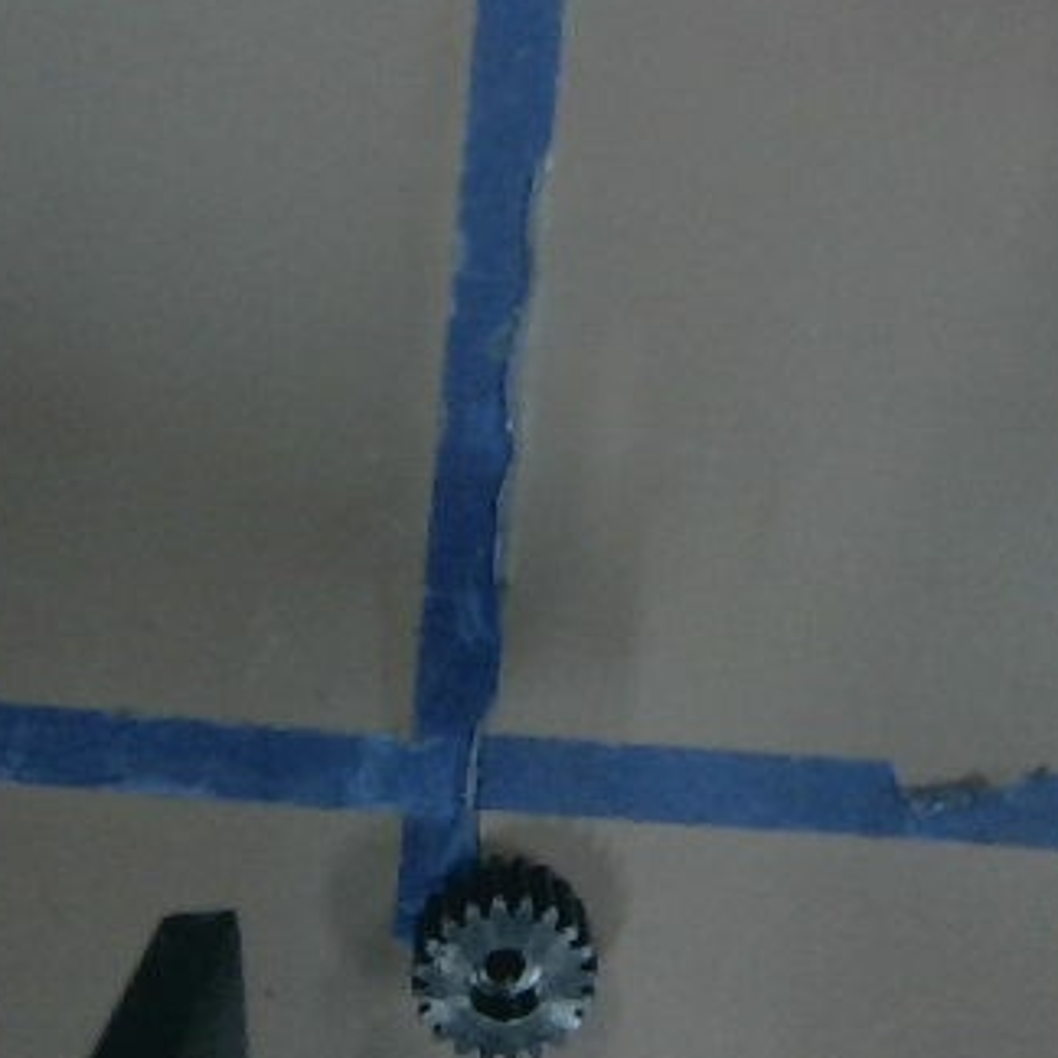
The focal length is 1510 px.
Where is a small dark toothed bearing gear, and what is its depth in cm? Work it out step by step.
Location: (504, 948)
Endpoints: (416, 961), (595, 961)
Span in pixels = 595 − 416 = 179 px
Physical span ≈ 2.1 cm
Distance from the camera = focal length × physical span ÷ span in pixels = 1510 × 2.1 ÷ 179 = 17.7 cm
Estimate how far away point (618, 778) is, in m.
0.186
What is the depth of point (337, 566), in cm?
18.0
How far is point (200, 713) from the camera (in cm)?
18.3
